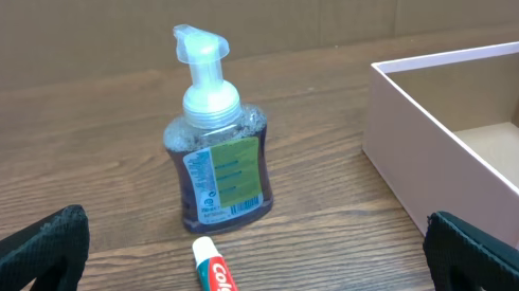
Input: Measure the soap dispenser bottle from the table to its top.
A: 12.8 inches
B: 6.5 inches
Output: B: 6.5 inches
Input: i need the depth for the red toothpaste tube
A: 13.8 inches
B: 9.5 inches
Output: B: 9.5 inches
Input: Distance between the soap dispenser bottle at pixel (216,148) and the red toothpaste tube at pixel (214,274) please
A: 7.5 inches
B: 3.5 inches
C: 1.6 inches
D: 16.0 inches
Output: B: 3.5 inches
